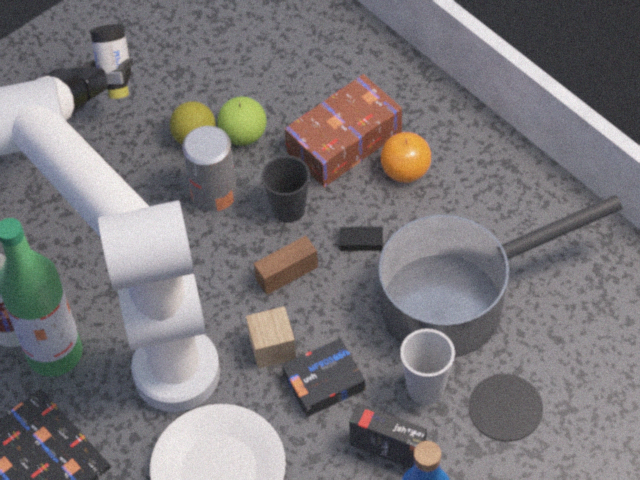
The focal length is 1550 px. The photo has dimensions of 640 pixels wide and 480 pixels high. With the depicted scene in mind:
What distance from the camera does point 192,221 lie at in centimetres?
220.2

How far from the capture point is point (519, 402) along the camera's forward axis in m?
2.023

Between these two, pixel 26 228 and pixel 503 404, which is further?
pixel 26 228

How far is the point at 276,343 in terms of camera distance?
2028mm

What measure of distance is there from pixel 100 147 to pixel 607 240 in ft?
2.445

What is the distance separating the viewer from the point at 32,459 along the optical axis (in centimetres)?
199.5

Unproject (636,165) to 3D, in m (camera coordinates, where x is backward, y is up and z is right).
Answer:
(-2.077, 0.100, 0.424)

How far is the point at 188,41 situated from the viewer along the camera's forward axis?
2.385 meters

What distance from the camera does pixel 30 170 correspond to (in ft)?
7.420

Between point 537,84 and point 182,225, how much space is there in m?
0.637

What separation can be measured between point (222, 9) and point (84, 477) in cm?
80.9

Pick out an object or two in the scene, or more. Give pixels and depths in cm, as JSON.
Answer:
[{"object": "cup", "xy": [286, 187], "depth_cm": 220.1}, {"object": "ball", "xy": [189, 119], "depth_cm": 222.2}]

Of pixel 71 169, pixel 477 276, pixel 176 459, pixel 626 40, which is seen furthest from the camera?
pixel 626 40

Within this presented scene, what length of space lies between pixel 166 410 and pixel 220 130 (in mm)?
393

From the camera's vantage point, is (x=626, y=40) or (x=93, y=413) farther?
(x=626, y=40)

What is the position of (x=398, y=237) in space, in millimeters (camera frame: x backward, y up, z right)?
(-2075, 3, 105)

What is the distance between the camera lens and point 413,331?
202.4 centimetres

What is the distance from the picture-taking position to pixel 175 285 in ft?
6.019
